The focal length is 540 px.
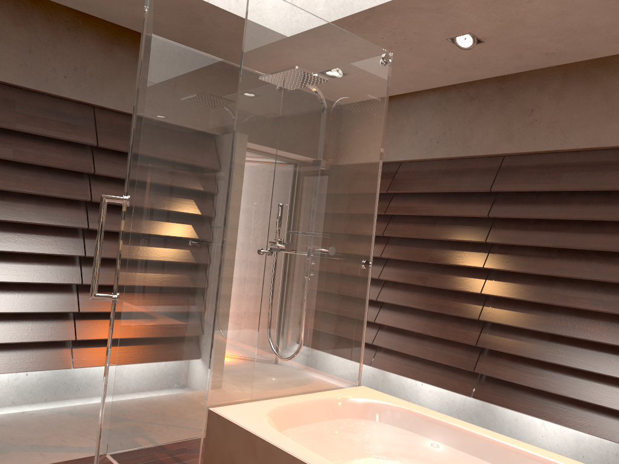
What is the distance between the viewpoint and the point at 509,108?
3968mm

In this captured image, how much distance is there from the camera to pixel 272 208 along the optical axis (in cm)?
228

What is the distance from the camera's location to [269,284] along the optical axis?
2.29 m

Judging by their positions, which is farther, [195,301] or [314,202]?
[195,301]

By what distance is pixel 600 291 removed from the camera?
3.38 meters

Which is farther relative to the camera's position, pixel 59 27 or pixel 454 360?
pixel 454 360

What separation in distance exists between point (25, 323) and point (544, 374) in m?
3.42

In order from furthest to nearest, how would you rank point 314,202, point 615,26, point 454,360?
point 454,360
point 615,26
point 314,202

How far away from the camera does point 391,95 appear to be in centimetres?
450

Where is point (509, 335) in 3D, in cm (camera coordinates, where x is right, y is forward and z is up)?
(141, 378, -73)

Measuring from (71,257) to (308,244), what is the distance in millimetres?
2038

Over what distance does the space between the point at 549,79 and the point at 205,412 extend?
3206 millimetres

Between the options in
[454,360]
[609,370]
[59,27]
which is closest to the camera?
[609,370]

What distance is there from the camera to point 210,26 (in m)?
3.40

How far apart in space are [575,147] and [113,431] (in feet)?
10.9

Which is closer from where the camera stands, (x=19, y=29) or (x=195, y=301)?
(x=195, y=301)

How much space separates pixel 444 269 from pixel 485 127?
44.9 inches

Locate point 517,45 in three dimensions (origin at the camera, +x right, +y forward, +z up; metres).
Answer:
(1.25, 3.22, 1.12)

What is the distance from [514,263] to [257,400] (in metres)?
2.29

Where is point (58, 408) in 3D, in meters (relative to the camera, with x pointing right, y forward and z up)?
(-1.57, 3.37, -1.11)

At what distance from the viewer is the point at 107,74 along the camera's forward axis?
374cm

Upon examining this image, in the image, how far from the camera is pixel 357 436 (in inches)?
86.3

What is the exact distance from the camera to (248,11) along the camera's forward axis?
2.15m
